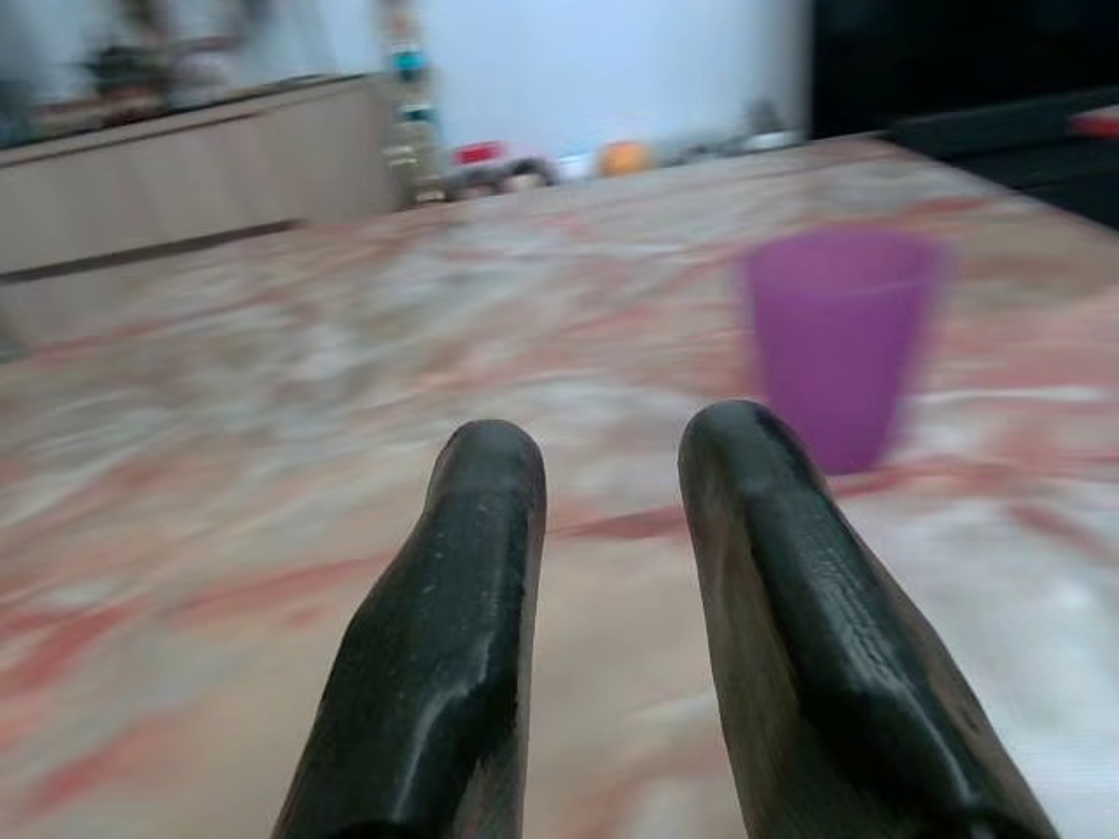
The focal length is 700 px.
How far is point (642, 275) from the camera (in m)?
0.52
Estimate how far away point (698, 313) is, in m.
0.44
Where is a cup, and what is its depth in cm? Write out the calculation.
Location: (840, 350)
Endpoints: (754, 337), (918, 361)
Span in the image = √((918 - 754)² + (361 - 337)²) = 166 px
Real span ≈ 5.6 cm
Distance = focal length · real span / span in the image = 700 · 5.6 / 166 = 23.6 cm
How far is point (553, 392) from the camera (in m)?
0.37
